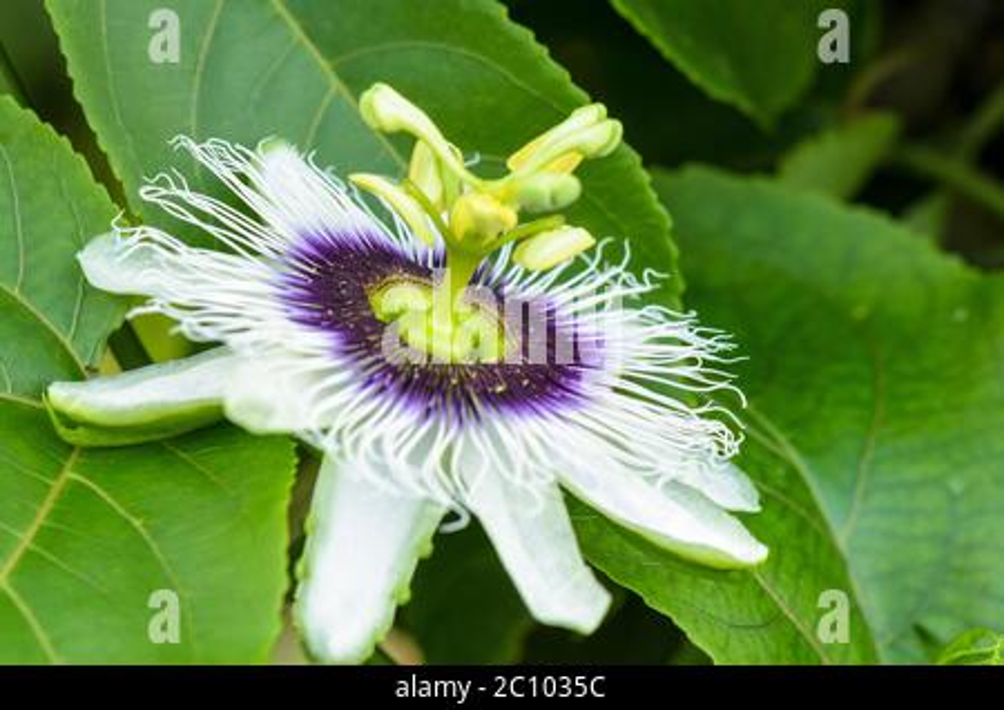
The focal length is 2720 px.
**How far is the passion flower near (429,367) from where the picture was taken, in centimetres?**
26.9

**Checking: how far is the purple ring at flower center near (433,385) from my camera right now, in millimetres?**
266

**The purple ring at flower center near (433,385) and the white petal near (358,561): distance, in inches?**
1.3

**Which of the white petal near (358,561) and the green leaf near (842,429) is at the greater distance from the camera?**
green leaf

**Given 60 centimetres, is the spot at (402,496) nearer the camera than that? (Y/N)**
Y

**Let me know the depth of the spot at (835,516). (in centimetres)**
30.0

